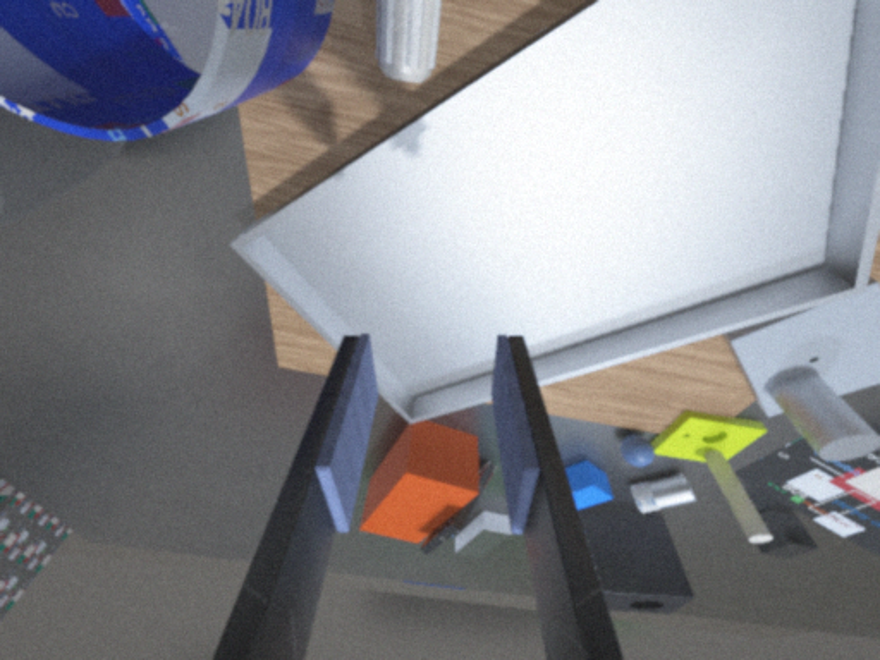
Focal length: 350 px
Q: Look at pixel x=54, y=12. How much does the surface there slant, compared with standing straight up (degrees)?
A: approx. 1°
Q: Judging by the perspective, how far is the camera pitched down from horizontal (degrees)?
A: approx. 49°
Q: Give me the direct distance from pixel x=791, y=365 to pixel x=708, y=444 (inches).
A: approx. 4 inches
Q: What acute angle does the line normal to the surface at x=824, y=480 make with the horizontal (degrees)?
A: approx. 71°
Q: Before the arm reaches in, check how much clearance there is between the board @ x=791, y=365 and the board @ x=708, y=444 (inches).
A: approx. 1 inch
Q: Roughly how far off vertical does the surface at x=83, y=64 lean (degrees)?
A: approx. 1°
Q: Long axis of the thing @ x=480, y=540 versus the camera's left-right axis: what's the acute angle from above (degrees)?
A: approx. 71°
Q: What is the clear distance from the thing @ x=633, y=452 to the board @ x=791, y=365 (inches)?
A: approx. 3 inches
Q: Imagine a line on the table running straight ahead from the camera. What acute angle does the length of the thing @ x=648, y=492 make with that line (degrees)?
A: approx. 46°
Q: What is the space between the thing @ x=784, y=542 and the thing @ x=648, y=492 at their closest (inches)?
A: approx. 5 inches
